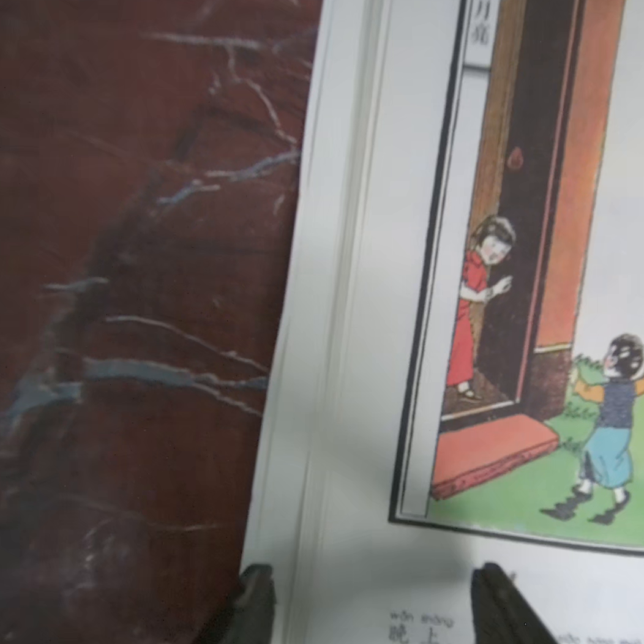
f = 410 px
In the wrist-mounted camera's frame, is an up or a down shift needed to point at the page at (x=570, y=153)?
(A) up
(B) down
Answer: A
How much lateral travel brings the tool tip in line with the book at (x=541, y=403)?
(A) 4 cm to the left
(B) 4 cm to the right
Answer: B
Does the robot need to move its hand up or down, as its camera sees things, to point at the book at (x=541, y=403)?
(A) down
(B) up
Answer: B
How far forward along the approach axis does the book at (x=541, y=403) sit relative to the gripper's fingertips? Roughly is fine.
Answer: 2 cm
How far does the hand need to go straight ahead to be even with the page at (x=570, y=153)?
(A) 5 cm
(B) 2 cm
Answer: A
